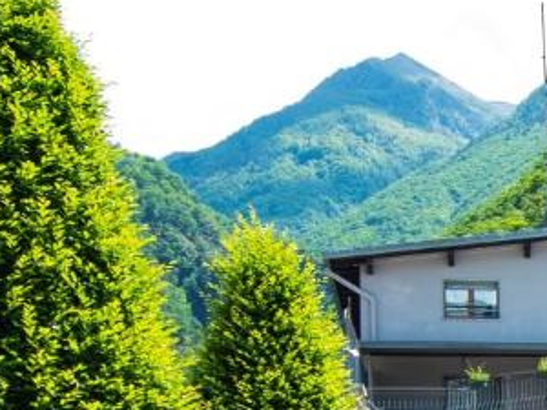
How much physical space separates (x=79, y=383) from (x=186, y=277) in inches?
2380

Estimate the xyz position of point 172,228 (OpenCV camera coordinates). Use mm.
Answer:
(-4934, 1177, 78504)

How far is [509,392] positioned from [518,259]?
6.30 metres

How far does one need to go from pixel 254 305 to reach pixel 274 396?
1.18 m

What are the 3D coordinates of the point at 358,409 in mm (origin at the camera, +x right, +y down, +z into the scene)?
(1591, 3832, 29831)

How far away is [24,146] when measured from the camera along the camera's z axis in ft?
41.5

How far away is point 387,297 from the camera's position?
39.0m

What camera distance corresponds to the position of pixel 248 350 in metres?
19.6

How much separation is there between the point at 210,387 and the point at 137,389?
22.2 ft

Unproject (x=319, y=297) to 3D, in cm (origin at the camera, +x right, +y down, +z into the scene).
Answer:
(59, 118, 2024)

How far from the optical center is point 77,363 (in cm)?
1244

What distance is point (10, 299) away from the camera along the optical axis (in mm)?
12130

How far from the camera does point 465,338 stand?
3914 centimetres

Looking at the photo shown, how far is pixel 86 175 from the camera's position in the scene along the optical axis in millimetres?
12988

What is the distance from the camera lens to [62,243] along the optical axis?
12587 millimetres

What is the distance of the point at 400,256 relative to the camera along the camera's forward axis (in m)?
38.9
